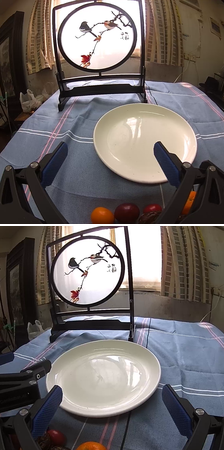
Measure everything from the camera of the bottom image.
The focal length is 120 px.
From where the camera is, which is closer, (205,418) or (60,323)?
(205,418)

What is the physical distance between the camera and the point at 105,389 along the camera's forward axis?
0.236 m

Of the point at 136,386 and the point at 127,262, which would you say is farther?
the point at 127,262

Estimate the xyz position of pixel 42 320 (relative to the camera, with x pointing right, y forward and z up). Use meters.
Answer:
(-0.933, 1.467, 0.255)

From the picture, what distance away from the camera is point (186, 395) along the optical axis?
0.199 meters

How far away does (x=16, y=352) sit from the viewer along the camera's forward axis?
40.7cm

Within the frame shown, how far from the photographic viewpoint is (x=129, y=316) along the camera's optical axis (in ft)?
2.220

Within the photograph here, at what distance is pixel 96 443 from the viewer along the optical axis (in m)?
0.113

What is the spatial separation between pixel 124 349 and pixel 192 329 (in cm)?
39.0

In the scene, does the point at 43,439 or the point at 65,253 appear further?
the point at 65,253

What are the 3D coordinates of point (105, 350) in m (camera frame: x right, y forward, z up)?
(-0.018, 0.362, -0.037)

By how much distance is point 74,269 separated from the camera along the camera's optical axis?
16.35 inches

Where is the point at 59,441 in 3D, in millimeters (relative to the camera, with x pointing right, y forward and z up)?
(-78, 119, -147)

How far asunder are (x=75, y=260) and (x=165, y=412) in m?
0.541

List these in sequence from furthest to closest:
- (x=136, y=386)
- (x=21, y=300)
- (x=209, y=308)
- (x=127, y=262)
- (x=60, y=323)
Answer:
1. (x=21, y=300)
2. (x=209, y=308)
3. (x=60, y=323)
4. (x=127, y=262)
5. (x=136, y=386)

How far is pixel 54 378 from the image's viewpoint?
25.0 centimetres

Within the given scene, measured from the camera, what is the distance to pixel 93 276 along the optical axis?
0.422 m

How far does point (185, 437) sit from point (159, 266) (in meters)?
1.182

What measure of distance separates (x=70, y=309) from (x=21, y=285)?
2.527 ft

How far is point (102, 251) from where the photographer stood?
0.376m

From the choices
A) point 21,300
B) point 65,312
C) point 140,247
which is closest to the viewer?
point 65,312

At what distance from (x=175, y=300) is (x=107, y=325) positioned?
80.0 cm

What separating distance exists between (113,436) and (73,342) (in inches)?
14.27
